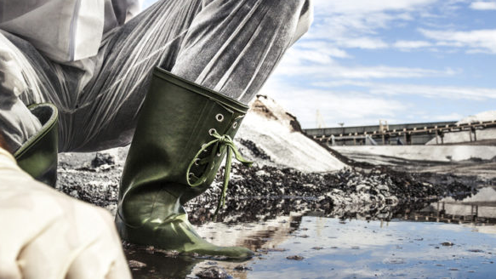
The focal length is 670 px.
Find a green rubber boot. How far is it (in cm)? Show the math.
Location: (176, 163)
Edges: (161, 247), (192, 83)
Span in pixels = sqrt((192 - 161)^2 + (247 - 83)^2) = 167 px
Real span: about 24.6 cm
Distance from the camera = focal length * real span / span in pixels = 670 * 24.6 / 167 = 98.7 cm
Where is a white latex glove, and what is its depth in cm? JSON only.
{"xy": [37, 269], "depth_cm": 44.6}
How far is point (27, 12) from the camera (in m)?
1.125
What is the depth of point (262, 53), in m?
1.063
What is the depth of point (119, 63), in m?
1.208
